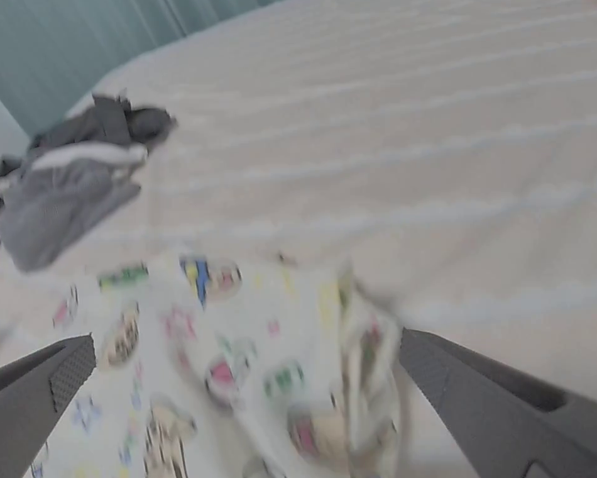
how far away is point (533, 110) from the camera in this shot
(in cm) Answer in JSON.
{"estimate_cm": 27}
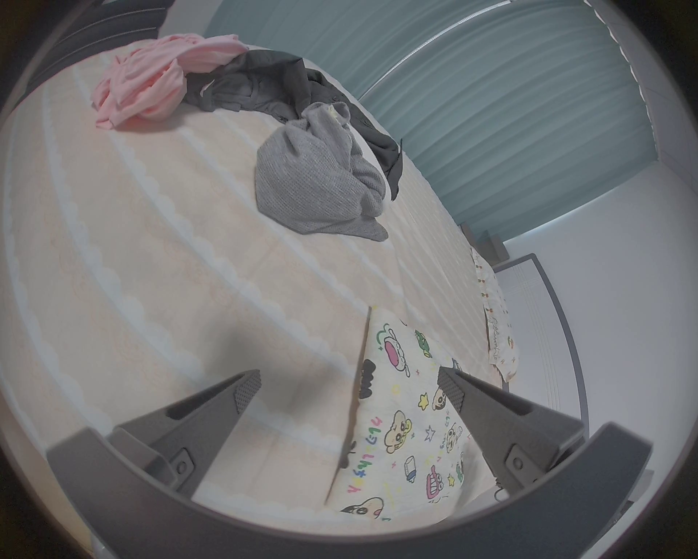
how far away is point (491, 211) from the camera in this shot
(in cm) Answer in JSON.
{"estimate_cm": 128}
